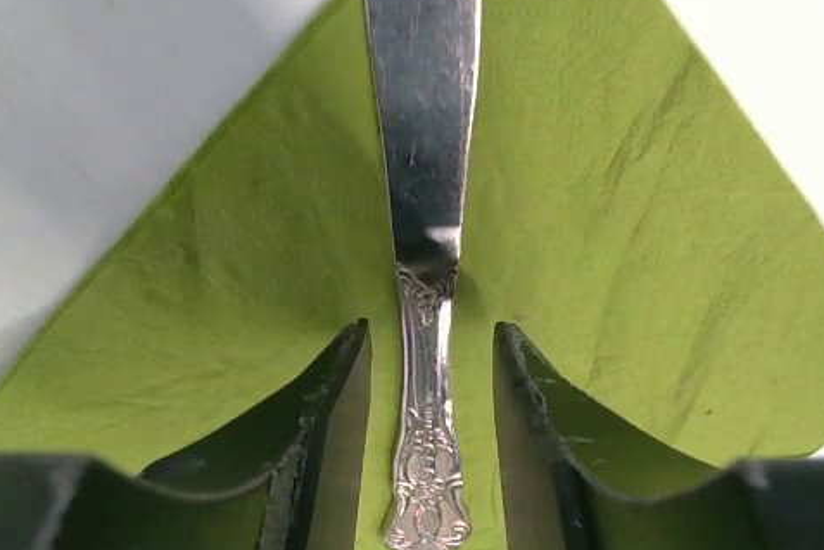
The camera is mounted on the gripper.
Question: Against the silver knife at [422, 94], is the olive-green paper napkin at [657, 236] positioned right or left in this shot?
Answer: right

Question: In the wrist camera image, which vertical direction is the silver knife at [422, 94] from the olive-green paper napkin at [657, 236]? Reply with down or up.
Answer: up

